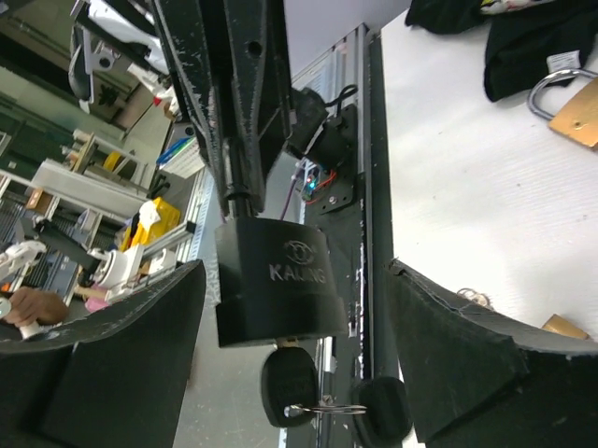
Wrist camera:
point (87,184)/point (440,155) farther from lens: point (87,184)
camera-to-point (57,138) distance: 4491 millimeters
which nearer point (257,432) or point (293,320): point (293,320)
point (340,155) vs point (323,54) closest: point (340,155)
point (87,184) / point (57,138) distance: 1581 millimeters
